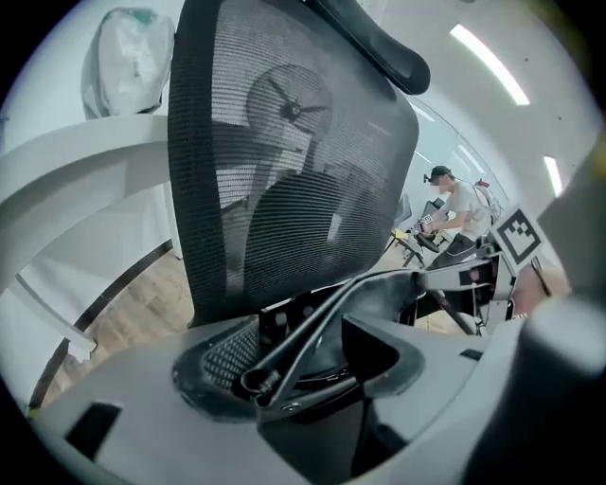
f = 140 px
Measured in 3D, the distance from the surface at (177, 254) to the surface at (399, 173) is 67 inches.
From the viewpoint of this photo, the surface at (408, 157) is 12 inches away.
The nearer to the camera, of the surface at (177, 254) and the surface at (361, 117), is the surface at (361, 117).
The photo places the surface at (190, 312) at a depth of 36 inches.
Between the surface at (305, 146) and the surface at (408, 157), the distance is 12 inches.
